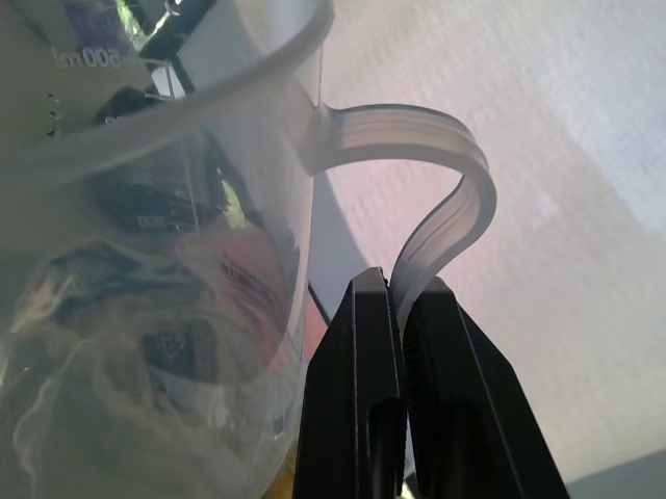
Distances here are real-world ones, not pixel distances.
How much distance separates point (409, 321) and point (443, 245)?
0.016 meters

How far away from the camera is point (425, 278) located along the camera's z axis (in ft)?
0.259

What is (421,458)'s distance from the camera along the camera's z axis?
68 mm

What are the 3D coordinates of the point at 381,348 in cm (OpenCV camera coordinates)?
(0.8, 1.6, 6.7)

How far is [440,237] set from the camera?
0.263ft

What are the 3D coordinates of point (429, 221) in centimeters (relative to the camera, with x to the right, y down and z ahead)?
(2.0, -0.5, 8.2)

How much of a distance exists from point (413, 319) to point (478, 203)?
2.5 centimetres

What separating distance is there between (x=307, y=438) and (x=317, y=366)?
12 mm

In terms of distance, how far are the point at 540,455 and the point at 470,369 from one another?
1.4 cm

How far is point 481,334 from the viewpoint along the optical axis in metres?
0.071

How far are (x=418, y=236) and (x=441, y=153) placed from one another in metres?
0.018

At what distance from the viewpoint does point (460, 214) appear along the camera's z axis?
0.260 ft

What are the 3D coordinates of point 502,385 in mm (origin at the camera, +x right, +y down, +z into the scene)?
(27, 21, 63)

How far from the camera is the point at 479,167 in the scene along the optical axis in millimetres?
72

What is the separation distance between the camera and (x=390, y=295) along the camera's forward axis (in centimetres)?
7.9

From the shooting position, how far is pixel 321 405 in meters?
0.061

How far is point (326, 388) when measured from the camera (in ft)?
0.206
